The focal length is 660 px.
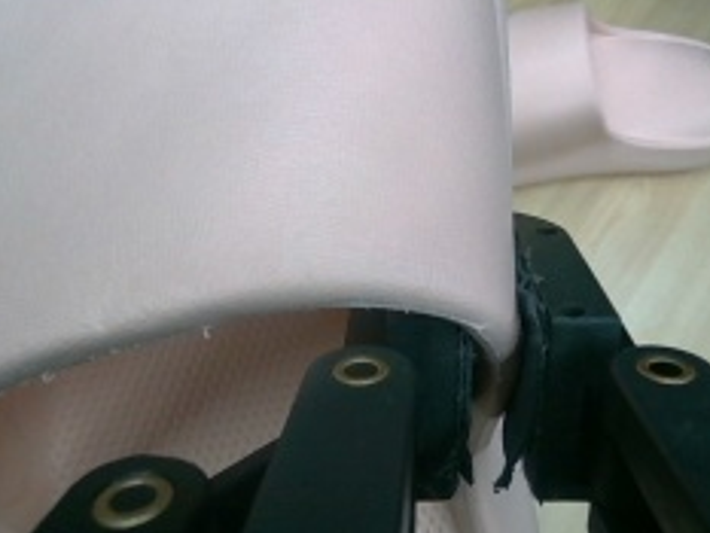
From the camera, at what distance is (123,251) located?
0.087 meters

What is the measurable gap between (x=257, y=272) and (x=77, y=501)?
3.2 cm

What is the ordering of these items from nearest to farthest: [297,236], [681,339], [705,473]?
[705,473] → [297,236] → [681,339]

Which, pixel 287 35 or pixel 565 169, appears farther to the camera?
pixel 565 169

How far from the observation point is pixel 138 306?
8.4cm

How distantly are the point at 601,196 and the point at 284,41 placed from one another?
0.355 m

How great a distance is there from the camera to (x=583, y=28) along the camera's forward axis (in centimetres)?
34.1

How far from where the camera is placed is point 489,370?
0.310ft

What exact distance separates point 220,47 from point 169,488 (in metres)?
0.060

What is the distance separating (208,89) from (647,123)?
1.190ft

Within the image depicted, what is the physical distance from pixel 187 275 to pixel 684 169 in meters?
0.403

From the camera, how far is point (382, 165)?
9.1 centimetres

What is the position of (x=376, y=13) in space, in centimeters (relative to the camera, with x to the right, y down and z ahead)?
(0.3, -3.7, 9.7)

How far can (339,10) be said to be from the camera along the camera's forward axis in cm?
9.6

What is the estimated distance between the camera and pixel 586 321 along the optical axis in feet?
0.275

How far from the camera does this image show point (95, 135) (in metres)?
0.094

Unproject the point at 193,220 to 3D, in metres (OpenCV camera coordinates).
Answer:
(-0.020, -0.006, 0.087)

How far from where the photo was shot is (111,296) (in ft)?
0.280

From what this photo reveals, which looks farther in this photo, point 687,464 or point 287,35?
point 287,35

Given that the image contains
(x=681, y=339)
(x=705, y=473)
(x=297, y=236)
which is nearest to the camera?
(x=705, y=473)

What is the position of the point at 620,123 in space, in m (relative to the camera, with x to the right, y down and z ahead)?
(0.161, -0.087, 0.388)

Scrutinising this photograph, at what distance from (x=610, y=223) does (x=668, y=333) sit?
0.077 metres

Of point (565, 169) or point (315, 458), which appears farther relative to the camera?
point (565, 169)
